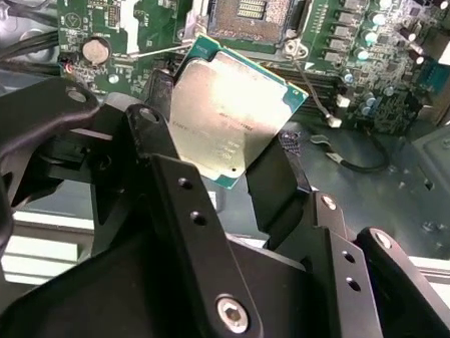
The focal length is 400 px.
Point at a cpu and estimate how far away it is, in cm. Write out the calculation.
Position in the image: (235, 119)
Endpoints: (173, 86), (269, 142)
Size in pixels = sqrt((269 - 173)^2 + (142 - 86)^2) = 111 px
Real size: about 4.2 cm
Distance from the camera = focal length * real size / size in pixels = 400 * 4.2 / 111 = 15.1 cm
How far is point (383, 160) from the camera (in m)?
0.32
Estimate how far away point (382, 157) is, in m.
0.32
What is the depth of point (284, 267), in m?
0.09
